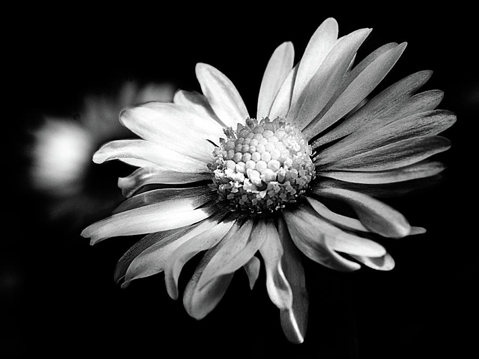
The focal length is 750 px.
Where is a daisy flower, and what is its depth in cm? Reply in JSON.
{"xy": [273, 172], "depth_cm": 5.0}
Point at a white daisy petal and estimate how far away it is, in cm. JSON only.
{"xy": [389, 135], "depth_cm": 4.7}
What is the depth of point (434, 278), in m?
0.049
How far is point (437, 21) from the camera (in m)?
0.056
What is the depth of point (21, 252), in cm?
6.1
